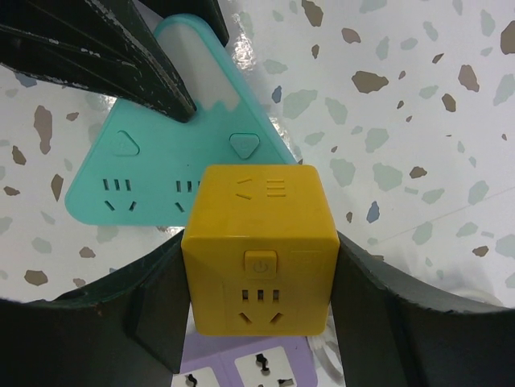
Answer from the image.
Q1. In the picture, would the yellow cube plug be moved right or left to get to the teal power strip located at (138, 177)?
[A] left [B] right
A1. A

Q2. Is the width of the yellow cube plug over 10 cm?
[A] Yes [B] No
A2. B

Q3. Would you say the yellow cube plug is farther from the viewer than the teal power strip located at (138, 177), or closer to the viewer?
[A] farther [B] closer
A3. B

Q4. Starting from the purple power strip located at (204, 351), which way in the image do you go to reach the teal power strip located at (138, 177): up or down?
[A] up [B] down
A4. A

